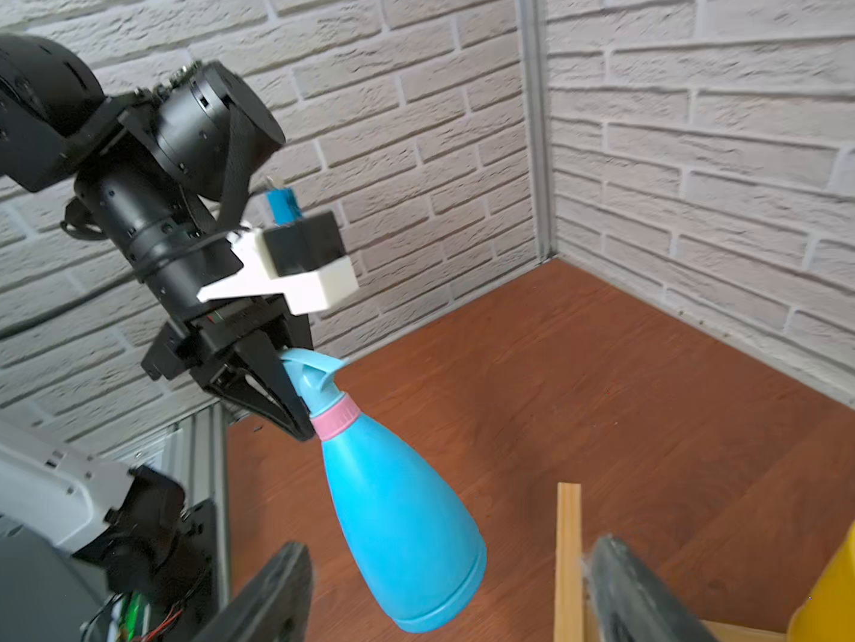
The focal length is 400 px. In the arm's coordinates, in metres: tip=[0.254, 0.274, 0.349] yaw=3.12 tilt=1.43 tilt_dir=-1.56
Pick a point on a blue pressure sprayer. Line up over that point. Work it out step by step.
Blue pressure sprayer: pixel (404, 518)
Where the gripper would land: below the image
Offset right in the image ~ -0.060 m
Offset up in the image ~ 0.100 m
Image right, in the arm's axes = (cos(yaw), sin(yaw)) = (cos(3.12), sin(3.12)) = (-1.000, 0.022)
Image up, in the arm's axes = (-sin(yaw), cos(yaw)) = (-0.022, -1.000)
Move = offset right * image right + offset up * image up = -0.060 * (-1.000, 0.022) + 0.100 * (-0.022, -1.000) = (0.058, -0.101) m
Target = tip + move = (0.254, 0.274) + (0.058, -0.101) = (0.312, 0.173) m
Distance to move = sqrt(0.058**2 + (-0.101)**2) = 0.116 m
Lined up before moving (within 0.02 m)? 0.116 >= 0.02, so no
